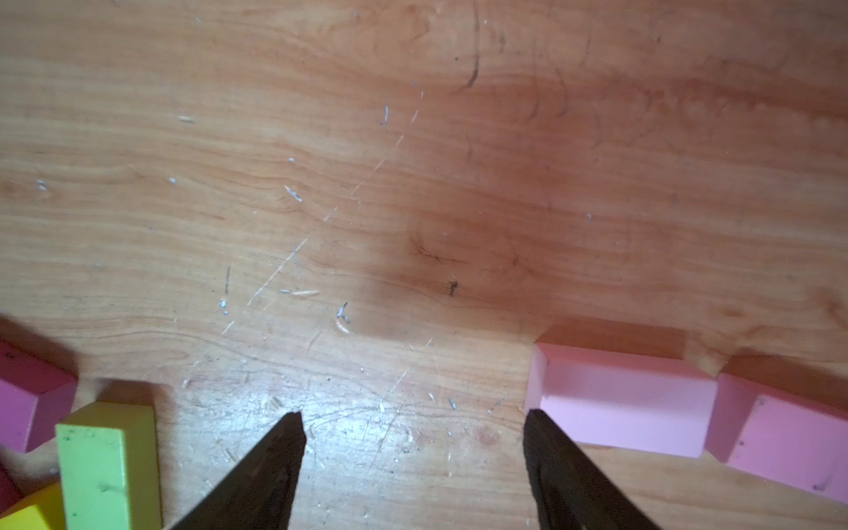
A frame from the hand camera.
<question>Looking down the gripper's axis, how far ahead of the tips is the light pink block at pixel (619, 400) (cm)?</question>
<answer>roughly 1.3cm</answer>
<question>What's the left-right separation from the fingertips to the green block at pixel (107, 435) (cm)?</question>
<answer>12.9cm to the left</answer>
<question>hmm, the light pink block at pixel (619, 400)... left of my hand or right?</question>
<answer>right</answer>
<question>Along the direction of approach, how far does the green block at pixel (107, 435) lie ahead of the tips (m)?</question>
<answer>roughly 0.016m</answer>
